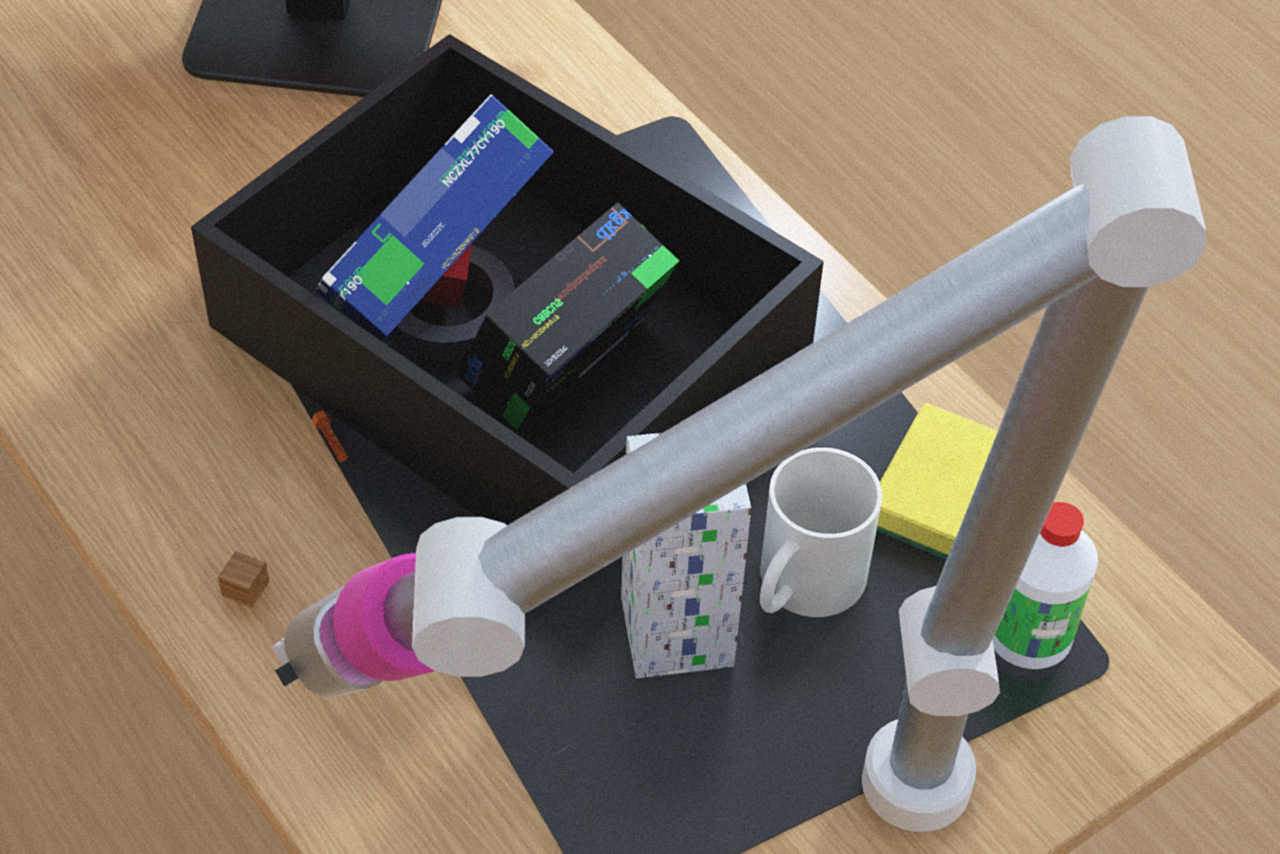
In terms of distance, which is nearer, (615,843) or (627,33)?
(615,843)

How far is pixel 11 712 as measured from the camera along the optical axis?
260.3 centimetres

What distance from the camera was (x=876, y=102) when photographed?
3269 mm

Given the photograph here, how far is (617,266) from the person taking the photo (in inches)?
70.05

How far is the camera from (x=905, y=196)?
10.345ft

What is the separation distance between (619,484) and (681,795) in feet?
1.608

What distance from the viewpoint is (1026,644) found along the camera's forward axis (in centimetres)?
166.9

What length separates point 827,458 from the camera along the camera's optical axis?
1.691 meters

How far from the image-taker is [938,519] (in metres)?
1.738

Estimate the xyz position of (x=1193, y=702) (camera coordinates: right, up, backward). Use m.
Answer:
(0.410, -0.204, -1.679)

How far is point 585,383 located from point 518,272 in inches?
5.29

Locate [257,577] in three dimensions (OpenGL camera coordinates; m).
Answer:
(-0.287, -0.113, -1.698)

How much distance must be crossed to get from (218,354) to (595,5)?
1.647 metres

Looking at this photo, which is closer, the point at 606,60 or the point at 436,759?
the point at 436,759

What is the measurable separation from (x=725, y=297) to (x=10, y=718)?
1.158 metres

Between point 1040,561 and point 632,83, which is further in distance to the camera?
point 632,83

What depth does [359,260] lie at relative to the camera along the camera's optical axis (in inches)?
68.80
